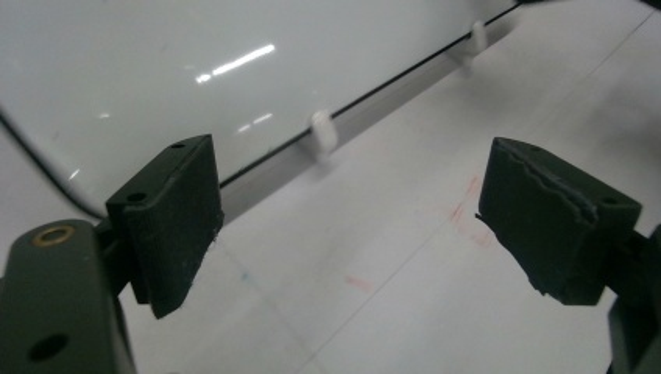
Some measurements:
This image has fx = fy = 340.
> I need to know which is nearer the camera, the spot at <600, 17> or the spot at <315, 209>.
spot at <315, 209>
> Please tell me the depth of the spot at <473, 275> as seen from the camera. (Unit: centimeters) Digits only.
19.1
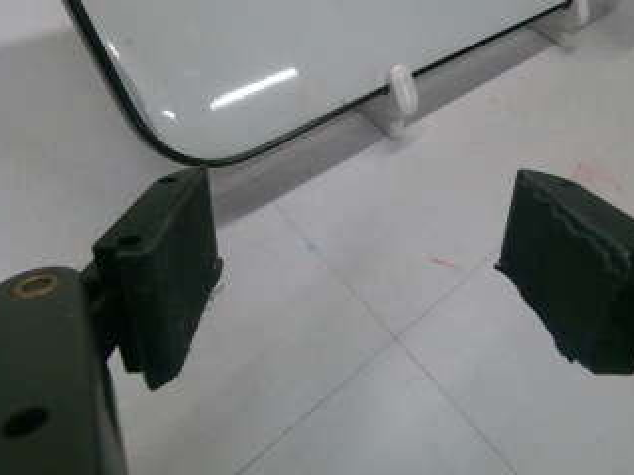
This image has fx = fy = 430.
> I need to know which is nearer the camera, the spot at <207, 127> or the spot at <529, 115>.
spot at <207, 127>
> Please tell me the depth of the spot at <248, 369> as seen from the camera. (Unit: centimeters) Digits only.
15.0
